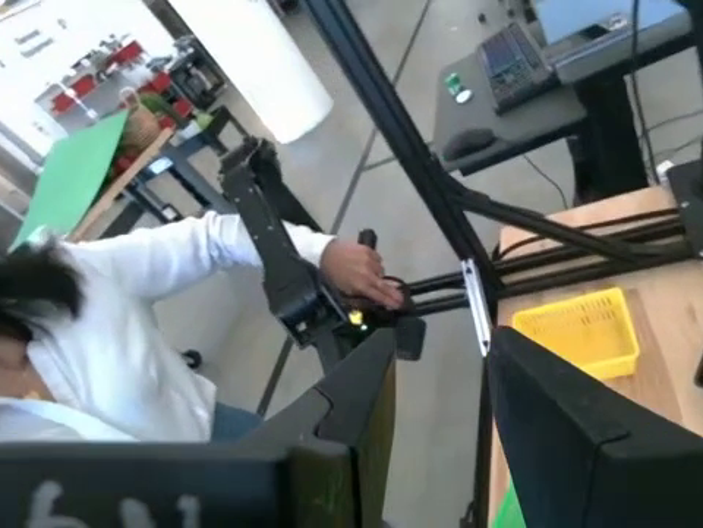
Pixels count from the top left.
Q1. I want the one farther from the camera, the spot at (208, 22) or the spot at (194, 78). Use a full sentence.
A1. Ranking the spot at (208, 22) and the spot at (194, 78) by depth, the farther comes out as the spot at (194, 78).

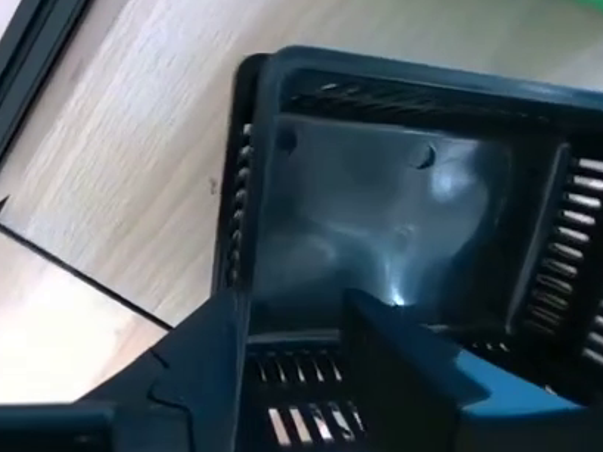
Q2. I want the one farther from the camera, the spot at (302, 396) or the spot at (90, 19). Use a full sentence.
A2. Ranking the spot at (302, 396) and the spot at (90, 19) by depth, the farther comes out as the spot at (90, 19).

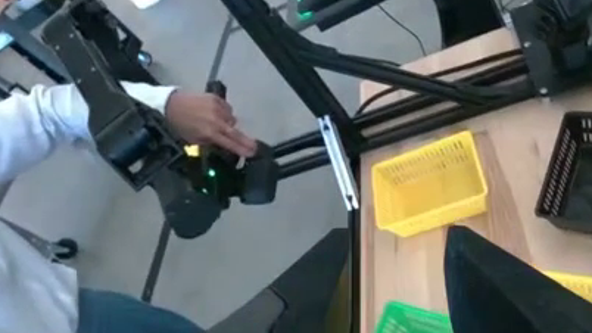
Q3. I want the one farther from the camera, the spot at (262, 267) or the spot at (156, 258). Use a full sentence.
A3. Ranking the spot at (262, 267) and the spot at (156, 258) by depth, the farther comes out as the spot at (156, 258).

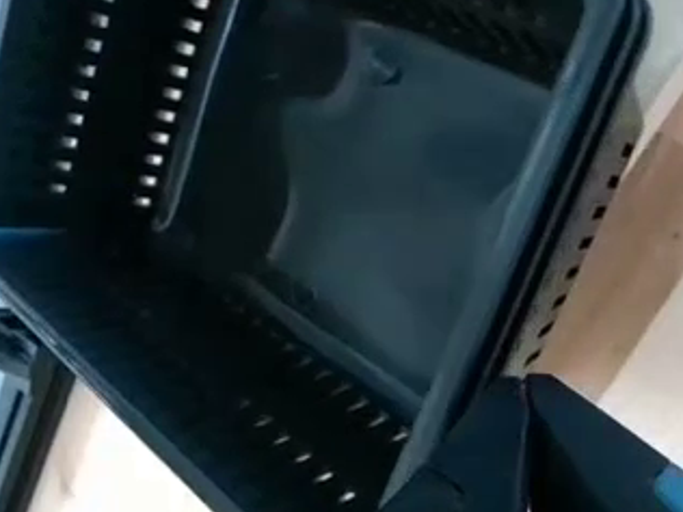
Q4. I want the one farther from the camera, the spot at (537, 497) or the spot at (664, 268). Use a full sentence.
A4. Ranking the spot at (537, 497) and the spot at (664, 268) by depth, the farther comes out as the spot at (664, 268).

